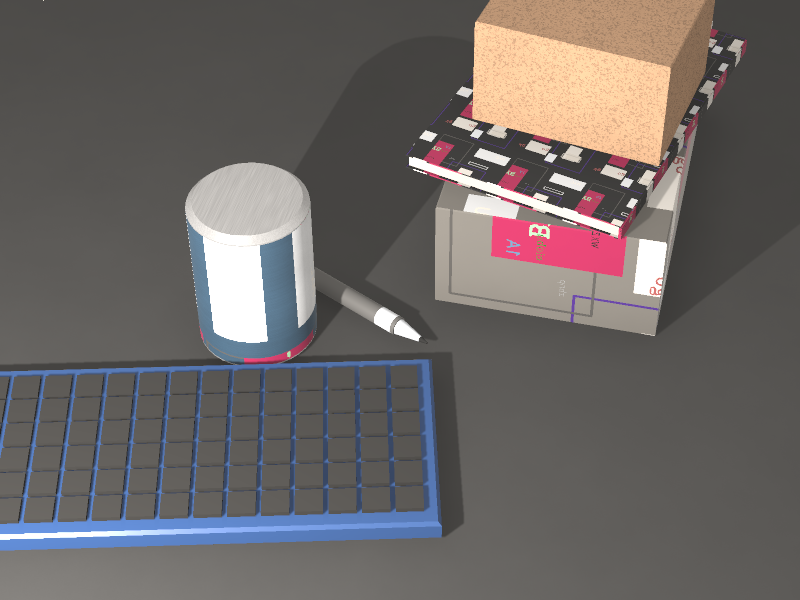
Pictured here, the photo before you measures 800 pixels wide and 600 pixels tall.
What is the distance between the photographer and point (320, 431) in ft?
3.39

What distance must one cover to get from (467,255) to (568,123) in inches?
4.07

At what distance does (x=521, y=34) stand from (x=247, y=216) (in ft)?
0.66

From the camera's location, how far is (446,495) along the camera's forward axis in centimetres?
102.0

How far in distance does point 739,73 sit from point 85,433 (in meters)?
0.57

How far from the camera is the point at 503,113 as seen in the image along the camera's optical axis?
1112 mm

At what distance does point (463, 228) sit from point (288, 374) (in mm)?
141

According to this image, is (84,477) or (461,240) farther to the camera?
(461,240)

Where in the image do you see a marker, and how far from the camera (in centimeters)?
(364,306), 111.7 centimeters

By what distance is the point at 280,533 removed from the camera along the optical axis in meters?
0.99

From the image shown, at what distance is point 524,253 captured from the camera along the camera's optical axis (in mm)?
1089

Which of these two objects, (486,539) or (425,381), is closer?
(486,539)

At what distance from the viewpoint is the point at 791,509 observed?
101.1 cm

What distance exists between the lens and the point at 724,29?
1346 mm

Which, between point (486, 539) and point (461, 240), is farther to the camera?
point (461, 240)

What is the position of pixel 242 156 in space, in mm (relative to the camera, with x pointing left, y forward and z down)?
(111, 1242, -101)

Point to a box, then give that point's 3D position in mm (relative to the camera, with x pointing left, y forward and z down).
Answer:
(592, 70), at (-116, 1062, -138)

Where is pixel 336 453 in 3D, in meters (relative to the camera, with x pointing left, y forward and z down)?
(0.037, 1.022, 0.089)

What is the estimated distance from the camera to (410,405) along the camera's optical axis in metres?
1.05
